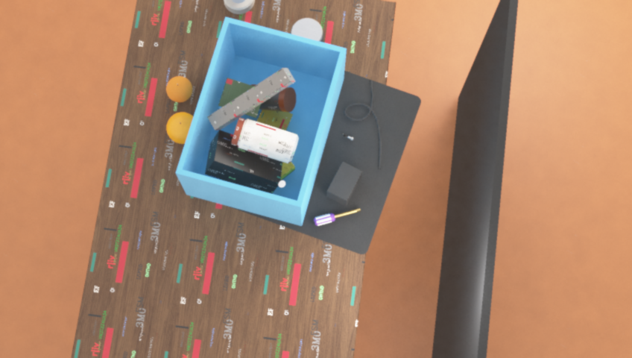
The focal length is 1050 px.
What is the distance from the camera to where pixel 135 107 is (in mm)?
2683

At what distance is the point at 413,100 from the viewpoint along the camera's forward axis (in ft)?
8.83

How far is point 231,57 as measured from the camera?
8.748ft

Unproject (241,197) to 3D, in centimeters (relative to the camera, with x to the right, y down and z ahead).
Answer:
(-17.7, 4.3, 247.4)

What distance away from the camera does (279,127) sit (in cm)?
261.8

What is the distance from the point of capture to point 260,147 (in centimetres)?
246.8

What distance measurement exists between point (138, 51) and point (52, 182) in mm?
833

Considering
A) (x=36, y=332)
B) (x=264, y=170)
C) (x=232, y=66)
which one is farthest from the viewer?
(x=36, y=332)

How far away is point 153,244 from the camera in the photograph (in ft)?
8.52

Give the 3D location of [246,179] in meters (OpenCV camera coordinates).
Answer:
(-0.167, 0.001, 2.507)

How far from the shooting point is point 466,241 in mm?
2754

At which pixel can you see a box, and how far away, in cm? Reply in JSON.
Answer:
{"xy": [241, 165], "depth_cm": 248.8}

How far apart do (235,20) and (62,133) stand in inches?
44.55

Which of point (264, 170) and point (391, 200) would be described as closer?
point (264, 170)

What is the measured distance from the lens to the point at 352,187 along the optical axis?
2569mm

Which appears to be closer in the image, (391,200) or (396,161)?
(396,161)

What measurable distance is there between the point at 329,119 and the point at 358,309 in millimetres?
468

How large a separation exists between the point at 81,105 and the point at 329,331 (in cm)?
134.4
